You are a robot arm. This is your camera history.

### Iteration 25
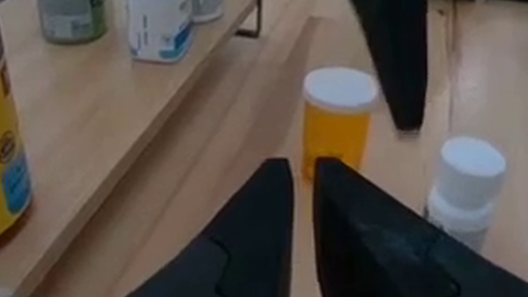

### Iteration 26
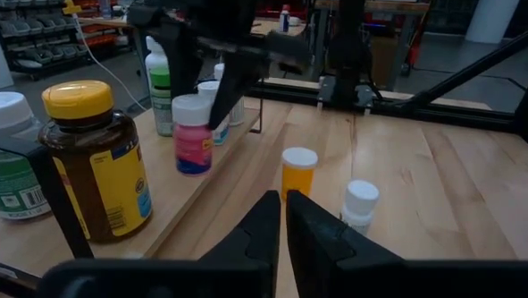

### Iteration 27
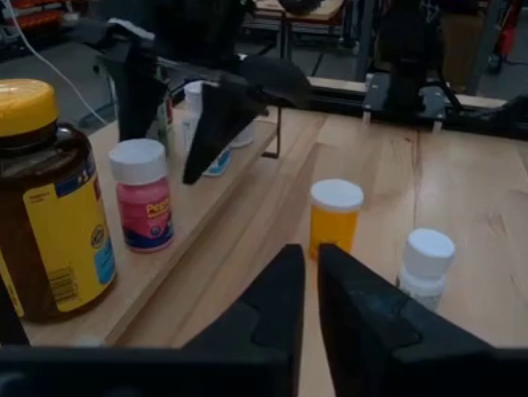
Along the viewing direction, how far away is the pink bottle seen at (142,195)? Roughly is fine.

It's 30cm away.

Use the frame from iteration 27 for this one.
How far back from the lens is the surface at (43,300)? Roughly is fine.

Depth: 26cm.

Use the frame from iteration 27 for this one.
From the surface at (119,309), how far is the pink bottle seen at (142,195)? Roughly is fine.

Around 8cm, point to point.

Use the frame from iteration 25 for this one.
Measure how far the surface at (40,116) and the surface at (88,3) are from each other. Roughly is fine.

It's about 11cm.

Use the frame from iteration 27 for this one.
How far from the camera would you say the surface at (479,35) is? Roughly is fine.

The depth is 215cm.

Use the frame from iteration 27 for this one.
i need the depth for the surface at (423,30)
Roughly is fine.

I'd say 58cm.

